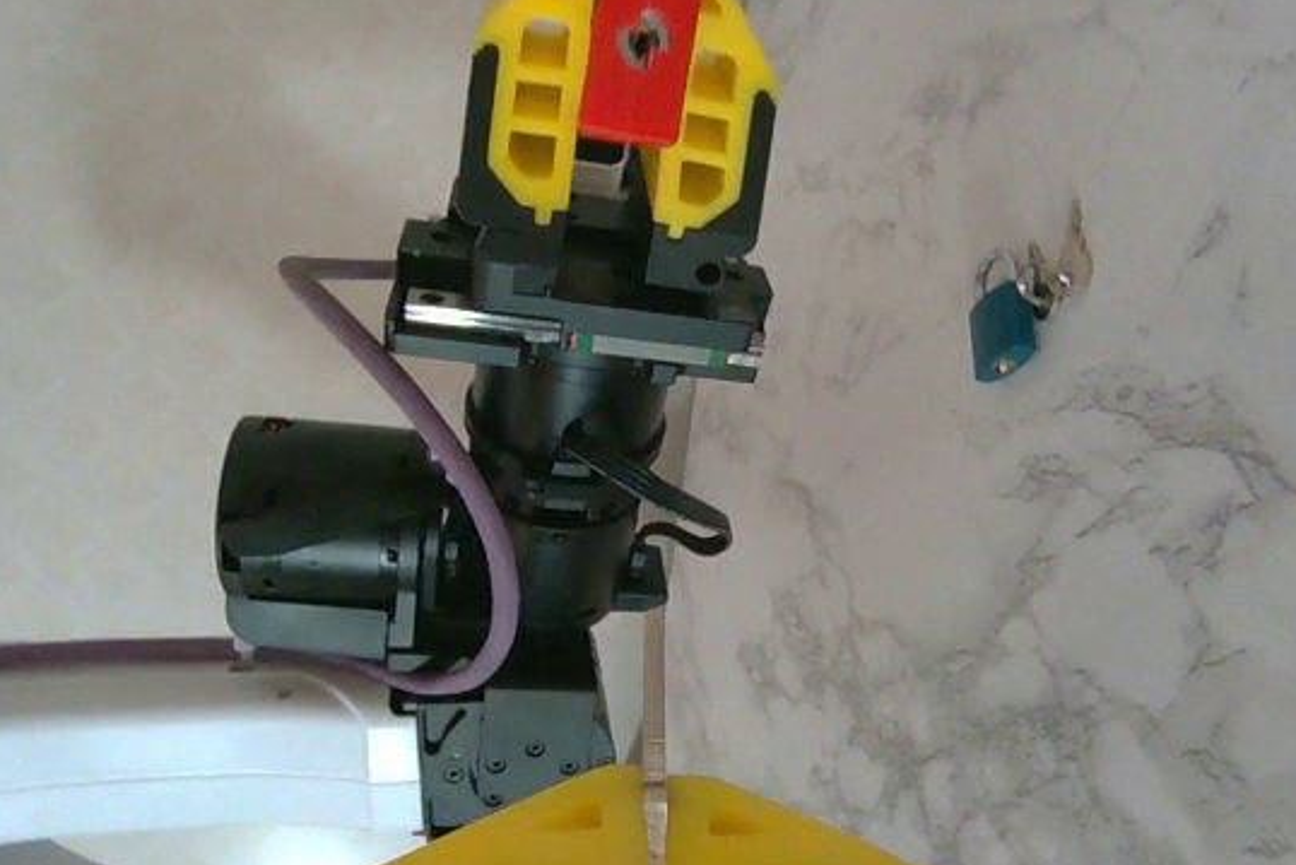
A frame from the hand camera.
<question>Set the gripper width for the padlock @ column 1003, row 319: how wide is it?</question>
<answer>~0.9 in</answer>
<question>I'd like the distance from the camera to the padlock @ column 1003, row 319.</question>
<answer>~11.6 in</answer>
